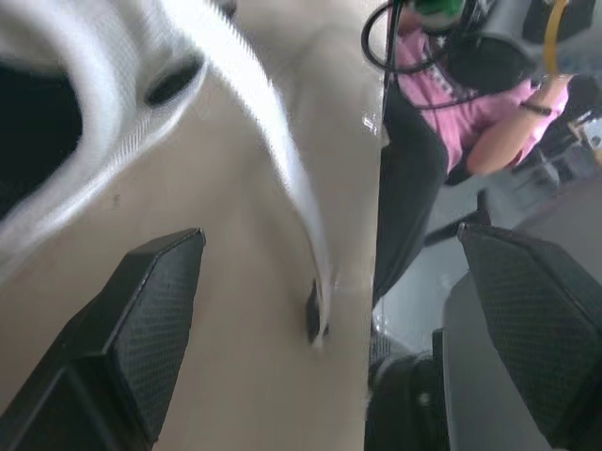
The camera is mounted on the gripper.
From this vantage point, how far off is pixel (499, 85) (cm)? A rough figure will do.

Around 29 centimetres.

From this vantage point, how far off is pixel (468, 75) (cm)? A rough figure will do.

Around 29 centimetres.

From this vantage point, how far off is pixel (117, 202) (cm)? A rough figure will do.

Around 12 centimetres.

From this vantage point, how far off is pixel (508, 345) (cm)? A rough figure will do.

Around 8 centimetres.

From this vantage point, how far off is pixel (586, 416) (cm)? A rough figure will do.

Around 6 centimetres.

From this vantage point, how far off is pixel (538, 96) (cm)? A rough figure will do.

Around 93 centimetres.

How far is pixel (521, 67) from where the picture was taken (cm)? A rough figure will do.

Looks like 28 centimetres.

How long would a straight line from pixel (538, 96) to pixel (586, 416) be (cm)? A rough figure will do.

That's roughly 109 centimetres.

